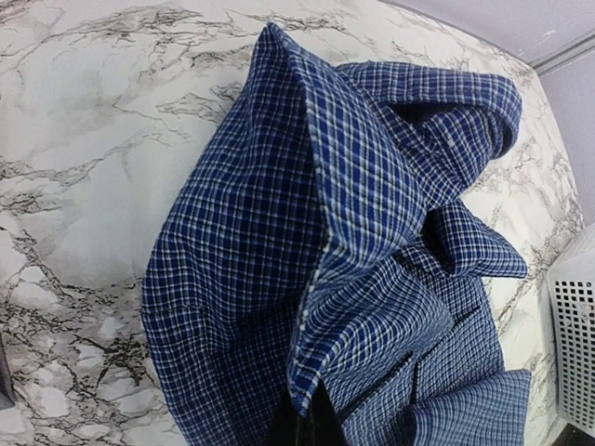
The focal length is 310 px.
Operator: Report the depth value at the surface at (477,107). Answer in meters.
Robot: Approximately 0.151 m.
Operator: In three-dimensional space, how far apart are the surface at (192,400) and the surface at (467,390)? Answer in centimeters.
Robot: Approximately 21.5 cm.
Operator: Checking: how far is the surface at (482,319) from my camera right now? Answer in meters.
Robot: Approximately 0.255 m.
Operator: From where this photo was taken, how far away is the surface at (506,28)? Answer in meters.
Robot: Approximately 0.392 m.
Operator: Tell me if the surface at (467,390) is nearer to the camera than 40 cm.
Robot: Yes.
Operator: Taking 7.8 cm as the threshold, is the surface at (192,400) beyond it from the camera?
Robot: Yes.
